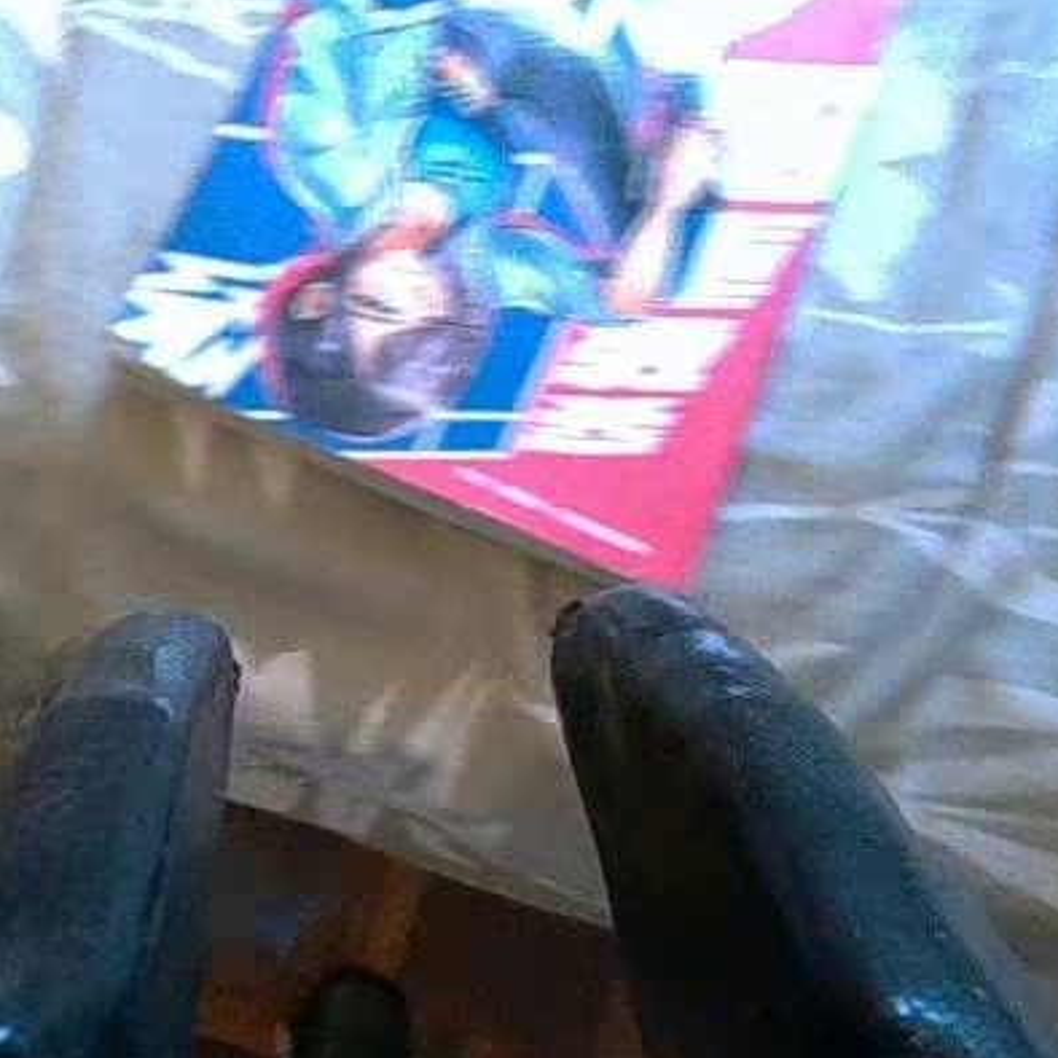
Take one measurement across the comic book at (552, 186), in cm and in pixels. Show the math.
Actual span ≈ 14.4 cm
Endpoints: (252, 74), (795, 278)
Apparent span = √((795 − 252)² + (278 − 74)²) = 580 px
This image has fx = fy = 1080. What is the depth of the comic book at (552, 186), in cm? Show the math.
Distance = focal length × actual span / apparent span = 1080 × 14.4 / 580 = 26.8 cm
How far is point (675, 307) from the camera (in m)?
0.265
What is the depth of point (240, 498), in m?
0.271
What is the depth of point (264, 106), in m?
0.265
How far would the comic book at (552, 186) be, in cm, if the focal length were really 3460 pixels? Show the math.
Distance = focal length × actual span / apparent span = 3460 × 14.4 / 580 = 85.9 cm
